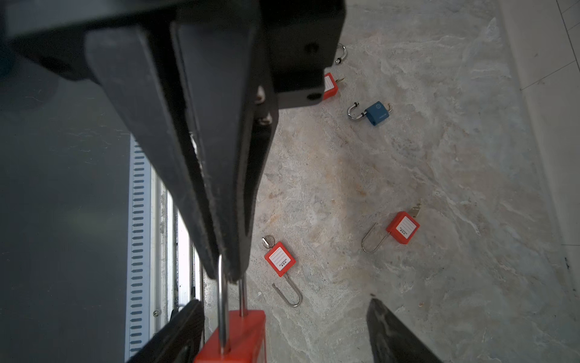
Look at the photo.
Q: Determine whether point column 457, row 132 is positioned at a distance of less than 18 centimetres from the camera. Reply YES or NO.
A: NO
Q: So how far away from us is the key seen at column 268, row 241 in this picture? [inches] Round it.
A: around 15 inches
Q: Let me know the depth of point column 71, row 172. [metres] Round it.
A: around 0.39 metres
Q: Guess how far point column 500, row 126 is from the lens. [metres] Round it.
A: around 0.45 metres
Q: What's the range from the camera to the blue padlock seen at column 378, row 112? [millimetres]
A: around 421 millimetres
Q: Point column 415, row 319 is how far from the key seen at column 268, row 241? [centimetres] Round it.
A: around 31 centimetres
